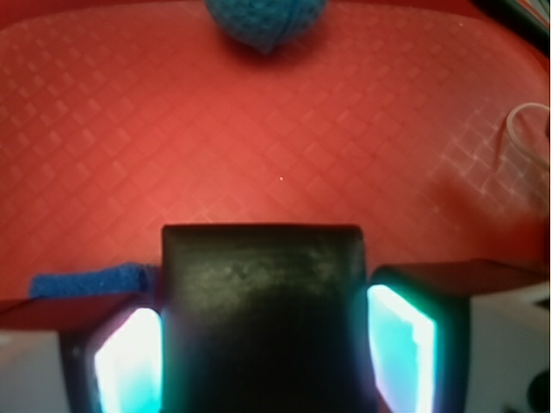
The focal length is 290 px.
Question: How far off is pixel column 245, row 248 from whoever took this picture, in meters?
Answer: 0.066

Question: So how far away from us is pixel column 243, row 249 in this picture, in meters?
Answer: 0.066

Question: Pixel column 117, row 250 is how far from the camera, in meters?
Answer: 0.082

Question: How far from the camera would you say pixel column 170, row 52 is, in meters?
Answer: 0.099

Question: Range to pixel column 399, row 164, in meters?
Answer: 0.091

